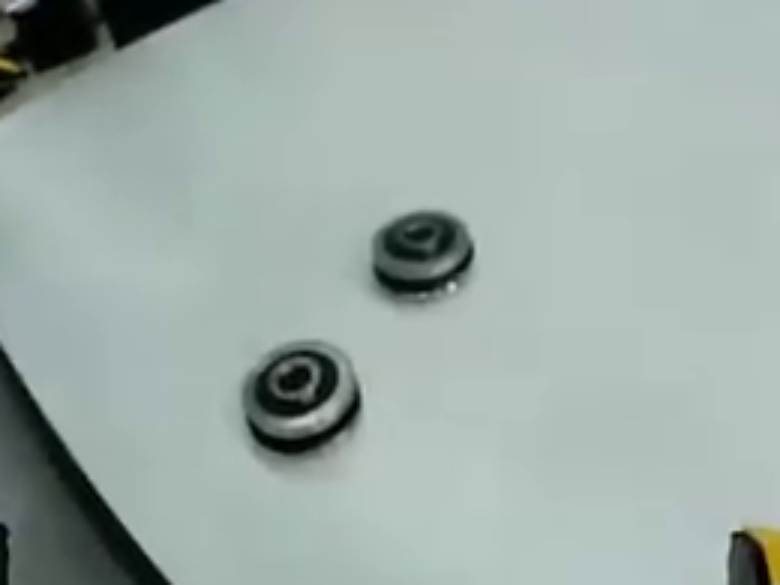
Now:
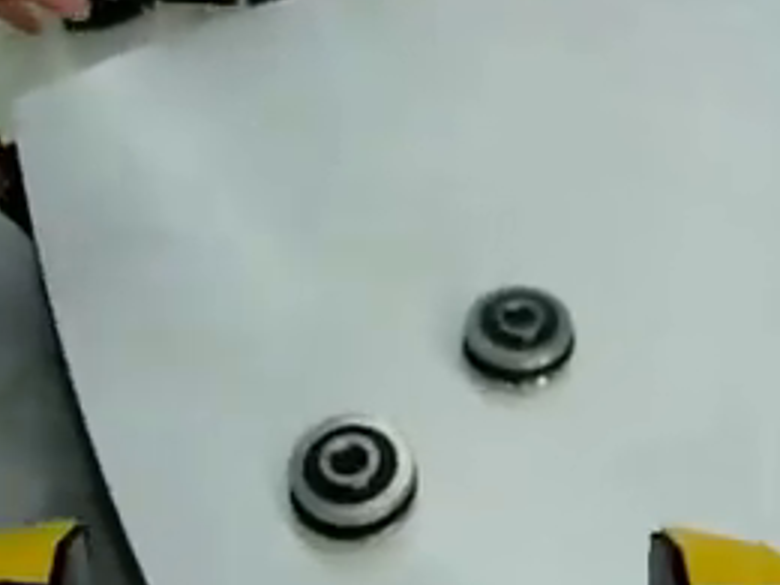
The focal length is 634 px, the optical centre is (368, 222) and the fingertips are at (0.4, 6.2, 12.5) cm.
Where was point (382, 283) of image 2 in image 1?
[289, 238]
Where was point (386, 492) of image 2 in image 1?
[332, 400]
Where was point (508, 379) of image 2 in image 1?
[419, 289]
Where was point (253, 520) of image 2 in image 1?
[214, 447]
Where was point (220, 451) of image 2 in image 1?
[173, 404]
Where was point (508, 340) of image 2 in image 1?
[412, 255]
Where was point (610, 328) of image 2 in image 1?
[504, 234]
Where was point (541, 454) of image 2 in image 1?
[462, 351]
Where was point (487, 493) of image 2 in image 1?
[423, 393]
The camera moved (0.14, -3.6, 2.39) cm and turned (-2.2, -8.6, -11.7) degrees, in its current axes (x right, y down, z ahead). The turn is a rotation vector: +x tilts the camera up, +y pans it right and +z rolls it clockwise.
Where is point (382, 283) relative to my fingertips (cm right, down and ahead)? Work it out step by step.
Same point in image 1: (289, 238)
Lens distortion: small
Without the rotation = (289, 238) rotated by (2.2, 8.6, 11.7) degrees = (385, 207)
Shift in y = 207 - 283 = -76 px
Pixels from centre = 207 - 222 = -15 px
Depth = (focal length * move down - pixels from centre * move ahead) / shift = (634 * (-3.6) - (-15) * 2.39) / (-76) = (-2282.4 - (-35.85)) / (-76) = -2246.55 / (-76) = 29.6 cm
Right of the camera = (x - centre x) * depth / focal length = (382 - 368) * 29.6 / 634 = 0.7 cm
Down from the camera = (y - centre y) * depth / focal length = (283 - 222) * 29.6 / 634 = 2.8 cm
Offset = (right, down, depth) - fingertips = (0.7, 2.8, 29.6) - (0.4, 6.2, 12.5) = (0.3, -3.4, 17.1) cm
Between the fingers? no
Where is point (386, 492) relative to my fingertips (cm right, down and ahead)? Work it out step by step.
Same point in image 1: (332, 400)
Lens distortion: too large to triangulate
Depth by eye: about 18.6 cm
Right of the camera: about 0.6 cm
Down from the camera: about 8.5 cm
Offset = (right, down, depth) - fingertips = (0.6, 8.5, 18.6) - (0.4, 6.2, 12.5) = (0.2, 2.3, 6.1) cm
Between the fingers? no
